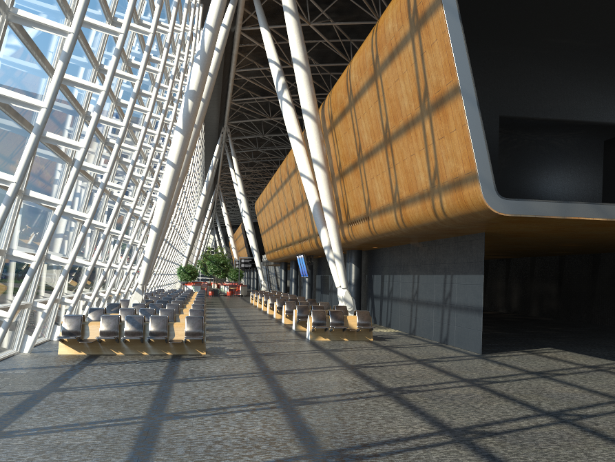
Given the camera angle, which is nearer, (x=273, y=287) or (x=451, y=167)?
(x=451, y=167)

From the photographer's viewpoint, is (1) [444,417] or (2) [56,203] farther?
(2) [56,203]

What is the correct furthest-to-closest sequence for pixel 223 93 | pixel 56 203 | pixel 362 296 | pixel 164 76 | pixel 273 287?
1. pixel 273 287
2. pixel 223 93
3. pixel 362 296
4. pixel 164 76
5. pixel 56 203

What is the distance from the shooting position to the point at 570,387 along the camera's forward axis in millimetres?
10477

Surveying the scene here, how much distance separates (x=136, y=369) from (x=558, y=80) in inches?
567

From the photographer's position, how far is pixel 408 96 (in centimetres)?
1374

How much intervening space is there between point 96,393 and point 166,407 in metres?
1.56

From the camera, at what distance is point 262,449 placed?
620 cm

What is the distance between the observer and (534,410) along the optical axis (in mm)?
8459

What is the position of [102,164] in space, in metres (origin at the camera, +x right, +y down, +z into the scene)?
(-5.83, -1.87, 17.52)

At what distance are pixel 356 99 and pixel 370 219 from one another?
3.53 metres

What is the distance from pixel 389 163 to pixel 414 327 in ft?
20.9

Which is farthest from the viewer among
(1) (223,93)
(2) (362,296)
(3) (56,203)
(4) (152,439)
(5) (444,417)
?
(1) (223,93)

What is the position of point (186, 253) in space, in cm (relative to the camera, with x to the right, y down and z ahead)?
(-1060, 199, 5336)

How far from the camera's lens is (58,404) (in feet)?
26.9

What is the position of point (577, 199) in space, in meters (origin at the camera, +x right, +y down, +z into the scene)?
(8.99, -1.02, 20.50)

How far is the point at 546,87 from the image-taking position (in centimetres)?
1814

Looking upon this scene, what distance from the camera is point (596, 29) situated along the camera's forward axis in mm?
16611

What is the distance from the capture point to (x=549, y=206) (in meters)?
11.5

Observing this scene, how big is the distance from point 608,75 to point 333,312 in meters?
10.7

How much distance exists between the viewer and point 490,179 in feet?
37.2

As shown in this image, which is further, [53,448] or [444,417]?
[444,417]

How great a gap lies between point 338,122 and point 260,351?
8.52 meters
